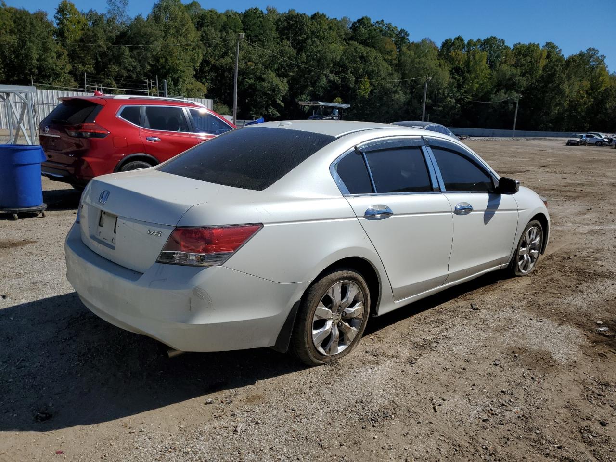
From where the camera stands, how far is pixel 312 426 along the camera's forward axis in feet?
9.70

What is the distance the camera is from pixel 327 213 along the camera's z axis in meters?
3.38

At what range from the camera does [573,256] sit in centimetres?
688

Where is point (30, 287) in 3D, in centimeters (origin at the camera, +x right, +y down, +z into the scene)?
(-257, 52, 485)

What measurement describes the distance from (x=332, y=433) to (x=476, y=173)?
293 cm

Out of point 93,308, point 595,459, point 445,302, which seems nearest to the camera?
point 595,459

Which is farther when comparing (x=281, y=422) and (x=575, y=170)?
(x=575, y=170)

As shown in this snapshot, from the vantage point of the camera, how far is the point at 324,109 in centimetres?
4709

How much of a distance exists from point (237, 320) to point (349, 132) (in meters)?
1.72

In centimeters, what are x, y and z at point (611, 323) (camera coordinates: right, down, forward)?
(269, 82, 464)

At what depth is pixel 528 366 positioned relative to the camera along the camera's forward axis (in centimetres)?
376

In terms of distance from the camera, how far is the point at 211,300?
9.50 ft

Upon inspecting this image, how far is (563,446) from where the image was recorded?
288cm

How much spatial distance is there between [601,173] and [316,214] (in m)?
20.5

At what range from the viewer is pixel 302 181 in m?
3.41

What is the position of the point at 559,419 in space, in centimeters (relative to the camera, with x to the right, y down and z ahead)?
(150, 112, 313)

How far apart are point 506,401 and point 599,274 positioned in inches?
139

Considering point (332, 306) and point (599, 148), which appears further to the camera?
point (599, 148)

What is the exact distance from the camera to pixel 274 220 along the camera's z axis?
309cm

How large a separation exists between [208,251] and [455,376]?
75.6 inches

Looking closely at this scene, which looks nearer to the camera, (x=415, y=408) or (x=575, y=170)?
(x=415, y=408)

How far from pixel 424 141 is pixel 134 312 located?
2.70 meters

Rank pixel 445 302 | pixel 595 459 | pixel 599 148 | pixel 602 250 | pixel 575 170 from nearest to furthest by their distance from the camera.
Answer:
pixel 595 459, pixel 445 302, pixel 602 250, pixel 575 170, pixel 599 148
